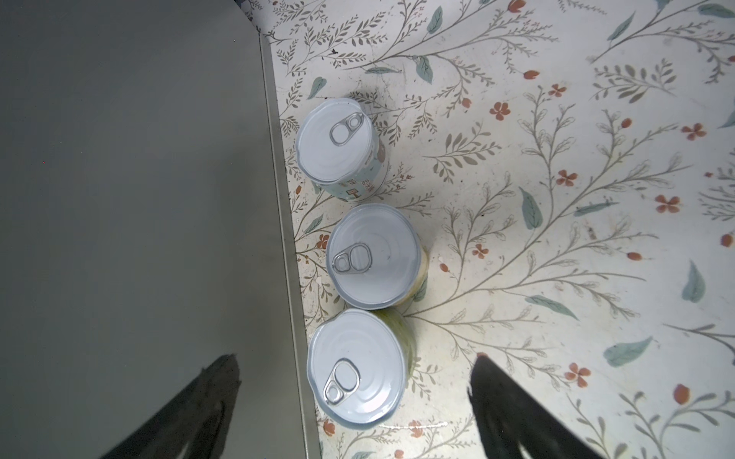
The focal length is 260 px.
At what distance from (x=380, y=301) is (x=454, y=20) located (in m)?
0.285

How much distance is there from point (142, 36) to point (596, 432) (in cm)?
41.0

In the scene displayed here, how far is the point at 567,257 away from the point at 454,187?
10.1cm

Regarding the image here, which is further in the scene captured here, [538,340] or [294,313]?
[294,313]

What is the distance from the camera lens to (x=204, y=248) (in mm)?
188

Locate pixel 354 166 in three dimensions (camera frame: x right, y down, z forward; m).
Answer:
(0.000, -0.046, 0.218)

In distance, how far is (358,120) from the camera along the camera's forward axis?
22.2 centimetres

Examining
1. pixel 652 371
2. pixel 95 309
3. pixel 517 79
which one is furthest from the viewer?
pixel 517 79

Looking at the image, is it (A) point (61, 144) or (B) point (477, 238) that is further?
(B) point (477, 238)

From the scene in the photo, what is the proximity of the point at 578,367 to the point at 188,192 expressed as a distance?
1.010ft

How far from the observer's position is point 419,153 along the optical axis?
0.856 ft

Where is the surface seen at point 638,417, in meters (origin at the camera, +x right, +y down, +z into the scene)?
(0.191, 0.122, 0.173)

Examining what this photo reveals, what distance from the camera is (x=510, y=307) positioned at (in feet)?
0.689

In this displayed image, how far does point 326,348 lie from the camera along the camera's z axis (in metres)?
0.196

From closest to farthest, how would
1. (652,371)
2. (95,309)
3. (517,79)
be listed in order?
(95,309), (652,371), (517,79)

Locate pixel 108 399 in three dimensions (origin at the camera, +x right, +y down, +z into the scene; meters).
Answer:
(-0.114, 0.076, 0.119)

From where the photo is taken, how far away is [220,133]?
23.3 cm

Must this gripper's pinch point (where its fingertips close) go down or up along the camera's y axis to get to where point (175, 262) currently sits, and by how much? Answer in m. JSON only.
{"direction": "up", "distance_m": 0.027}

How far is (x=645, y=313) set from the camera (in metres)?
0.181

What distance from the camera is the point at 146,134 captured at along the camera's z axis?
167mm

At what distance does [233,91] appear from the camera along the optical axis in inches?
10.50

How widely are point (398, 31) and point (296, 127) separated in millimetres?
157

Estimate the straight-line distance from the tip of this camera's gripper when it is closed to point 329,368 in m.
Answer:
0.112

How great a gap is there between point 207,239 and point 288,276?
9.5cm

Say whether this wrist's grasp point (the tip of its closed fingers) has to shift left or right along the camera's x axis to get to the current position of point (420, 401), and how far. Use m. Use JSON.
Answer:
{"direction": "right", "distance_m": 0.058}

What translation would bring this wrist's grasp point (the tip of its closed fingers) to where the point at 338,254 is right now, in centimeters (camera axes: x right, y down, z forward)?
(-1.2, -2.8, 11.2)
